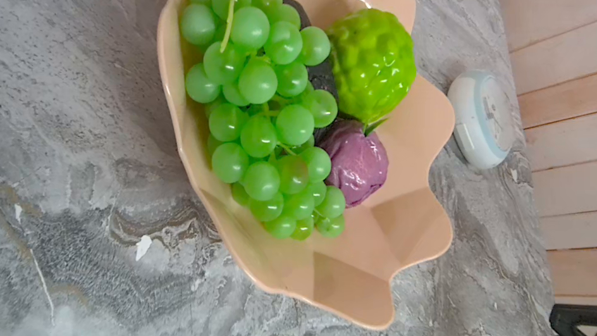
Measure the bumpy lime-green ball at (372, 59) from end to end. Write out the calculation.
True size ~ 6.5 cm
Edge pixels: (366, 9), (381, 118)
Size in the image = sqrt((381 - 366)**2 + (118 - 9)**2) = 110 px
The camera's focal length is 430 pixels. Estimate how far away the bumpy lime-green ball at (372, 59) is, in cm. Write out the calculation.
Depth = focal length * true size / size in the image = 430 * 6.5 / 110 = 25.4 cm
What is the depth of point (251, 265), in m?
0.185
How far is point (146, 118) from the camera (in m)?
0.238
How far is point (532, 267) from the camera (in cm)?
55.2
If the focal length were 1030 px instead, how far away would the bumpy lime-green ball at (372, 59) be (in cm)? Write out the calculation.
Depth = focal length * true size / size in the image = 1030 * 6.5 / 110 = 60.9 cm
